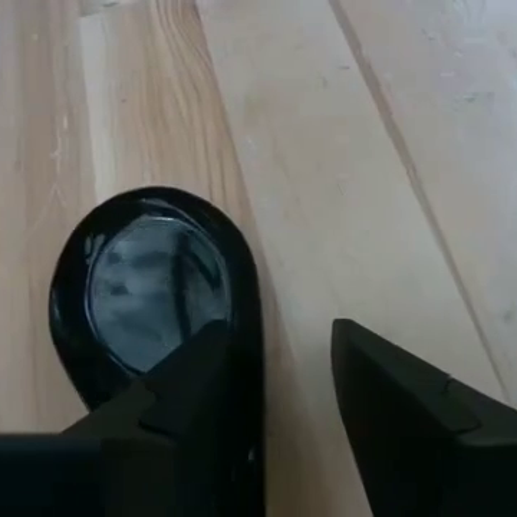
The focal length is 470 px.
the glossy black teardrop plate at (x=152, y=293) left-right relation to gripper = left
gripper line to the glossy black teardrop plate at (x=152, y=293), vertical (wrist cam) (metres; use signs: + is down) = -0.01
